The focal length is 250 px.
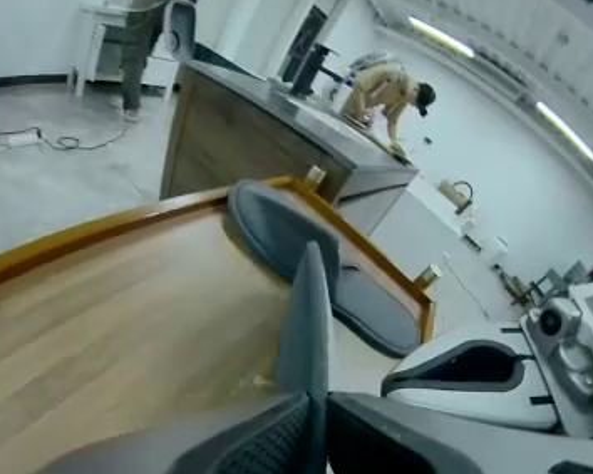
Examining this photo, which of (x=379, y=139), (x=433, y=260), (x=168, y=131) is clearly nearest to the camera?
(x=379, y=139)

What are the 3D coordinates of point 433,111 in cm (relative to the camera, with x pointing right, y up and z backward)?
(243.4, 236.7, -411.6)

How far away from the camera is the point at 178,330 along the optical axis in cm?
16.2

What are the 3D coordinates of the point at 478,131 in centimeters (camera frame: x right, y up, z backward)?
(317.1, 198.2, -380.5)

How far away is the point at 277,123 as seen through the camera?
43.0 cm

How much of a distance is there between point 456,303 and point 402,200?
4.780 ft

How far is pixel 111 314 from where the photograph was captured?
0.472 feet

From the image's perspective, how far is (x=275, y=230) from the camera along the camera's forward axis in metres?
0.26

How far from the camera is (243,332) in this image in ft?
0.61

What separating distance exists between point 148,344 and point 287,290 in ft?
0.44

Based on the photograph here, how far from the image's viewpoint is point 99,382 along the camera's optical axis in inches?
4.41

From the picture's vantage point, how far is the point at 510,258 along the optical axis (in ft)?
13.05

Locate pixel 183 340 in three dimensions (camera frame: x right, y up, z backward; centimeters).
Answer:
(-7.9, -7.0, -15.9)

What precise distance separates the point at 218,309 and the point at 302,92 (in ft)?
2.67

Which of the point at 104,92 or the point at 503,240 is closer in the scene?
the point at 104,92

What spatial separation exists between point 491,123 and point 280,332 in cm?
529.5

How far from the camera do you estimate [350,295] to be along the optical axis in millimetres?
264

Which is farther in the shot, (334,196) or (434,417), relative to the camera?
(334,196)

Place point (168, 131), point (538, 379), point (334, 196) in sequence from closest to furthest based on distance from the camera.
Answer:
point (538, 379) → point (334, 196) → point (168, 131)

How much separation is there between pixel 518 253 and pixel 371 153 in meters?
5.26

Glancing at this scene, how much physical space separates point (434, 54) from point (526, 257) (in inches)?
162.07

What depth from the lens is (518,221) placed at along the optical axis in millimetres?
3798

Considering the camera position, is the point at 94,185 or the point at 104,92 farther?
the point at 104,92
